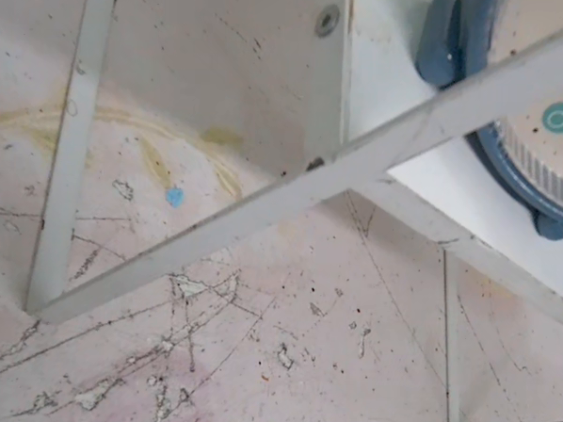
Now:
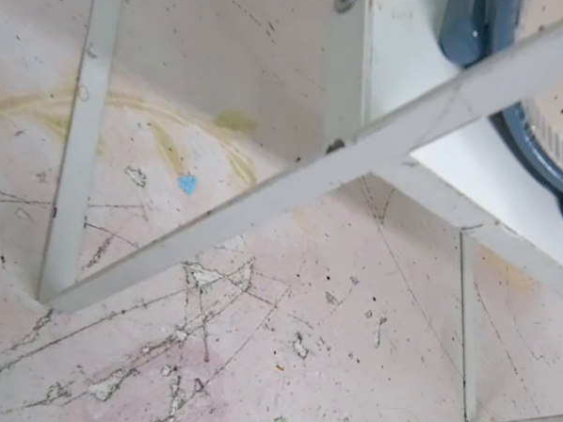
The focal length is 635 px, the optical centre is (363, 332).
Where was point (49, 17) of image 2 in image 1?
[38, 34]
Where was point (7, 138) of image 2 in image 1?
out of view
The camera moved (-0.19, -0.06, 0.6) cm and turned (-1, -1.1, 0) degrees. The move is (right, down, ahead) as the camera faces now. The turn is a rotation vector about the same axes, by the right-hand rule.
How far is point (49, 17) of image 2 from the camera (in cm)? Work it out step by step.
Match in image 1: (38, 34)
Lens distortion: small, but non-square pixels can throw off triangulation
Depth ≈ 25.9 cm
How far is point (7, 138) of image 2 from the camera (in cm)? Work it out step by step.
Match in image 1: out of view, so can't triangulate
Depth ≈ 23.8 cm
